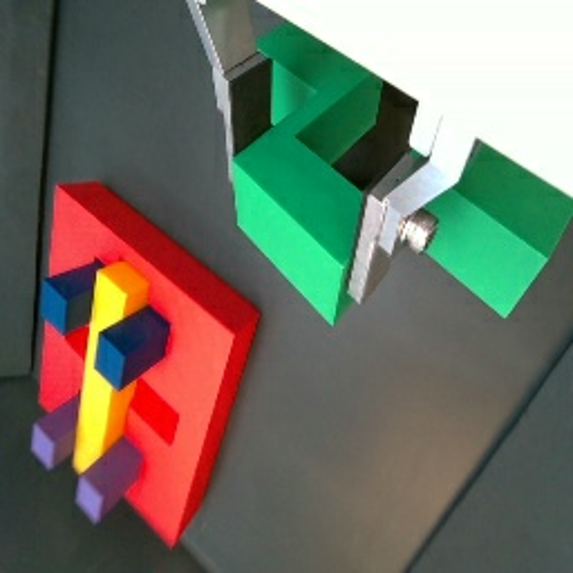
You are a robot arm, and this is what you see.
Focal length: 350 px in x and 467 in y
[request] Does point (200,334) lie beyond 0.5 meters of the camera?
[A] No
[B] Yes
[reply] [A]
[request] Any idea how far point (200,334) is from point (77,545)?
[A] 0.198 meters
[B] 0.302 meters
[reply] [B]
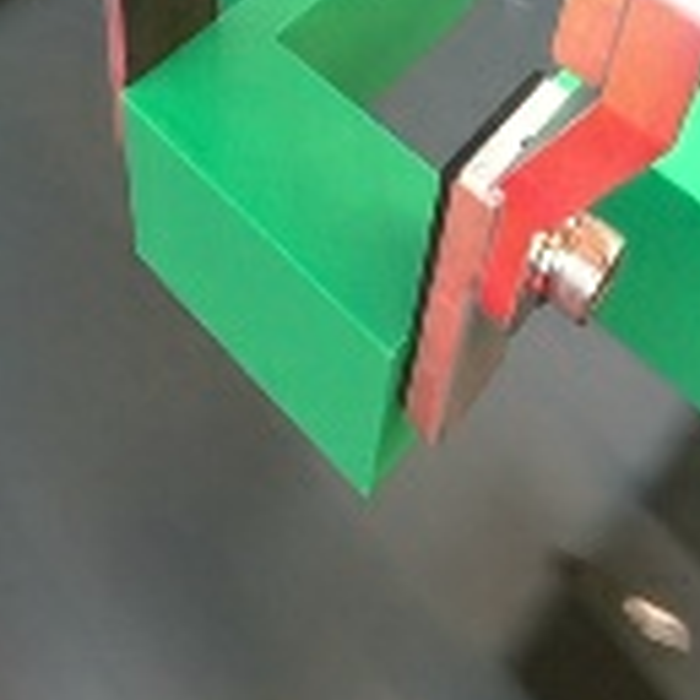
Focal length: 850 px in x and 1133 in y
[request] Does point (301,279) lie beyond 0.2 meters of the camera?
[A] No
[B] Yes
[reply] [A]
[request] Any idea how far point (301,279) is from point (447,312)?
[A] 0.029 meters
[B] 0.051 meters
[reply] [A]
